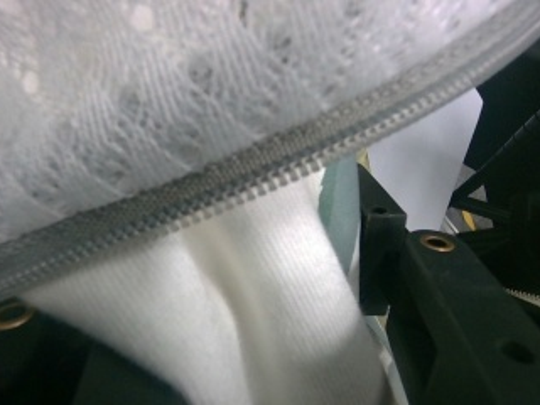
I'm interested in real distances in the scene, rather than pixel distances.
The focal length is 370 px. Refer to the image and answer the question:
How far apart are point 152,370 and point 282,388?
0.079 ft

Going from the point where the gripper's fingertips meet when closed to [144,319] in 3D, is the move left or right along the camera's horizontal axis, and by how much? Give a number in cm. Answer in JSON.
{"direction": "left", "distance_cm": 2.1}

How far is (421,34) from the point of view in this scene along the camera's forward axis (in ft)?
0.23

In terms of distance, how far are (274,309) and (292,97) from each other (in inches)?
1.46

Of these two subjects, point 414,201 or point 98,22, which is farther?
point 414,201

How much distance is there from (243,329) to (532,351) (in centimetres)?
4.4

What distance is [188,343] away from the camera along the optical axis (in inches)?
2.43

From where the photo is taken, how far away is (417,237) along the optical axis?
0.08 metres

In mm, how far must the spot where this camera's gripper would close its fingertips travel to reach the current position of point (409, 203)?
192

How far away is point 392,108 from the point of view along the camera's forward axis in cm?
6.5

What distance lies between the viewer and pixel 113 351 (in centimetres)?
6.1

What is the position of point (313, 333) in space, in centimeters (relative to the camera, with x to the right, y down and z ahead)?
(0.8, 2.4, 6.7)

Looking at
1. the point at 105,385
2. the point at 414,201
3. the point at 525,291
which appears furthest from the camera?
the point at 525,291

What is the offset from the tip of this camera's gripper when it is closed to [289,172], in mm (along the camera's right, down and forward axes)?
(3, 0, -48)

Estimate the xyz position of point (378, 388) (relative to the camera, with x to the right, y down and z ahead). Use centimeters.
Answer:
(2.1, 3.6, 7.1)

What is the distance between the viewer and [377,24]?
6.5 centimetres

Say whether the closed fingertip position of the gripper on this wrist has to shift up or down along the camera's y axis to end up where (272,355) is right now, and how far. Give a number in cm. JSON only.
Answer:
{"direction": "down", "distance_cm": 3.3}

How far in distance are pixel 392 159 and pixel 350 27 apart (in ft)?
0.72

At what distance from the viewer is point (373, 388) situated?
71 mm

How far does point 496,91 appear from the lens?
14.05 inches

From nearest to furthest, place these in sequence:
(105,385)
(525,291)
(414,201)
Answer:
(105,385)
(414,201)
(525,291)

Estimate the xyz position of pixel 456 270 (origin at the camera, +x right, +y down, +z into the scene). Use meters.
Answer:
(0.035, 0.013, 0.070)

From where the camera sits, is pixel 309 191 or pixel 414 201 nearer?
pixel 309 191

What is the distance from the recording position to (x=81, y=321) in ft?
0.20

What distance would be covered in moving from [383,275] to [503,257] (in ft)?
1.09

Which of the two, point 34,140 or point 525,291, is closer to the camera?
point 34,140
